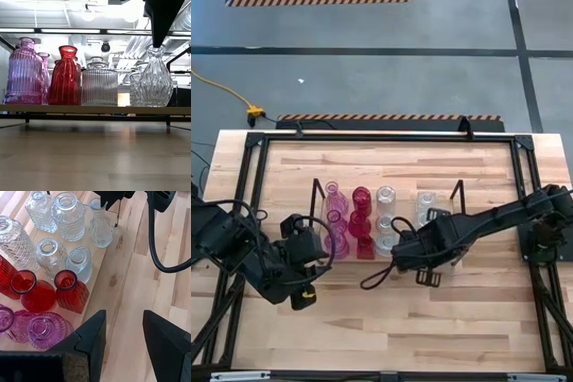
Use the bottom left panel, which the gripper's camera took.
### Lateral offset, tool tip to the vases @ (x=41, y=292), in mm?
142 mm left

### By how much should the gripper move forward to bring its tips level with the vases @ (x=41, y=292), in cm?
20.2 cm

